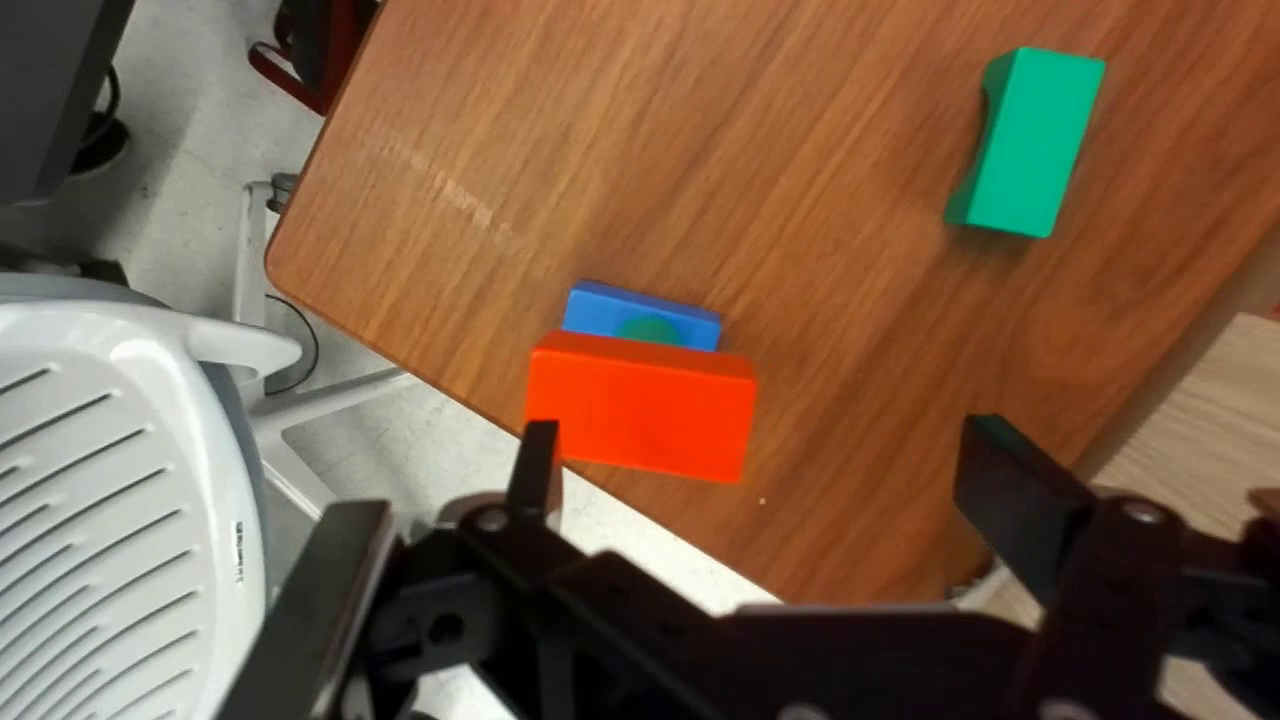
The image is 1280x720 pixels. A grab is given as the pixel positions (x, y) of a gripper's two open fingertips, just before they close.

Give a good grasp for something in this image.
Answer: [[938, 135], [1081, 163]]

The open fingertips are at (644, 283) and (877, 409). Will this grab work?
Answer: No

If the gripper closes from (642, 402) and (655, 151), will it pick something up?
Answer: No

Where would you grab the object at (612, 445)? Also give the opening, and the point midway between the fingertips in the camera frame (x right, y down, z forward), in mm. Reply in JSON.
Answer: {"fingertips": [[525, 356], [768, 424]], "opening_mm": 85, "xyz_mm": [2, 9, 247]}

